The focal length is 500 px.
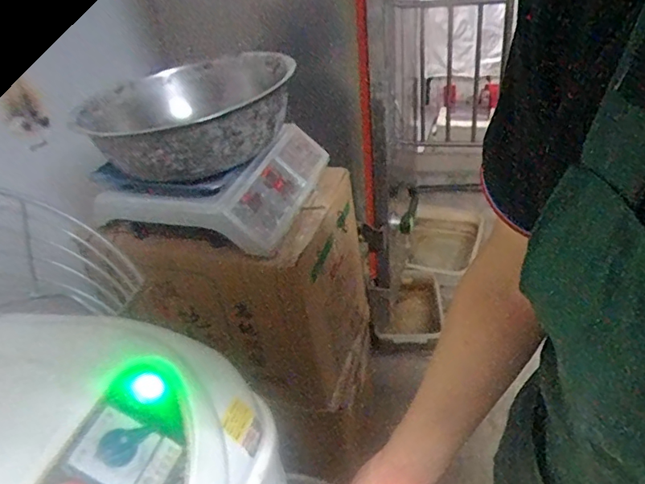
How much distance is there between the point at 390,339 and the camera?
132.7 cm

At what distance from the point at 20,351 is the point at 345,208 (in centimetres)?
56.1

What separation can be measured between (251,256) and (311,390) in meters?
0.38

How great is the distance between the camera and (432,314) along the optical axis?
4.868ft

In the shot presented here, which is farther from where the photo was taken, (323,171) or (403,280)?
(403,280)

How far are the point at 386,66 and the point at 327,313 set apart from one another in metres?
0.50

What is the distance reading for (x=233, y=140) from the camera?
0.68 meters

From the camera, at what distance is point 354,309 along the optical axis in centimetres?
100.6

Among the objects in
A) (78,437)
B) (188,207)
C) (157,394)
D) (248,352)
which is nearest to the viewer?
(78,437)

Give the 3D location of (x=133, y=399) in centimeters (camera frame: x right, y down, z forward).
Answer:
(-16.8, 14.0, 44.8)

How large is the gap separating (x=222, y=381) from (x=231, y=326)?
31.9 cm

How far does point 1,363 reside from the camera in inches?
18.98

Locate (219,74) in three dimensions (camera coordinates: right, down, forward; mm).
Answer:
(-167, -270, 813)

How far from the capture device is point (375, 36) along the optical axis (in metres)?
0.93

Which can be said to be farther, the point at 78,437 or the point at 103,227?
the point at 103,227

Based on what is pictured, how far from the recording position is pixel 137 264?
0.78 metres

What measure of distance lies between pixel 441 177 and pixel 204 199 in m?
1.29

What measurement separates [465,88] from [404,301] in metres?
1.55

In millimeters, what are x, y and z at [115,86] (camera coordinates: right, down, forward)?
(-289, -217, 704)

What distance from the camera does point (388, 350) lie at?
132.2 cm

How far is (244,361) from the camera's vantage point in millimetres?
894

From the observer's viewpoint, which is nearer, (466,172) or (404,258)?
(404,258)

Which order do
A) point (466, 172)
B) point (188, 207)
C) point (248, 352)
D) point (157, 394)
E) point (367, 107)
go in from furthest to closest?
point (466, 172)
point (367, 107)
point (248, 352)
point (188, 207)
point (157, 394)
